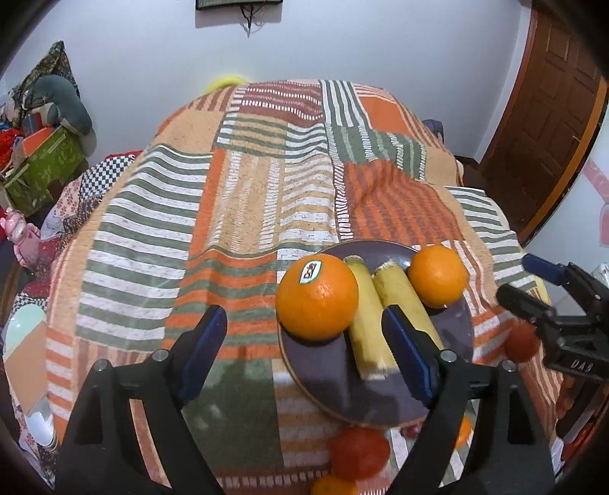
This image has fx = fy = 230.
Input: Determine the physical width of the big orange at (316, 303). Give it in inches.
Output: The real-world width of the big orange at (316, 303) is close to 2.4 inches.
Input: Tell me how far into the scene the dark round plate sits, measured from the camera. Give it in inches.
Output: Along the camera's viewing axis, the dark round plate is 6.5 inches out.
Input: Estimate the camera's range to the big orange at (316, 303). Give it in inches.
Output: From the lens, the big orange at (316, 303) is about 6.0 inches away.
Input: Find the depth of the patchwork bedspread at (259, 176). Give it in inches.
Output: The patchwork bedspread is at a depth of 12.7 inches.
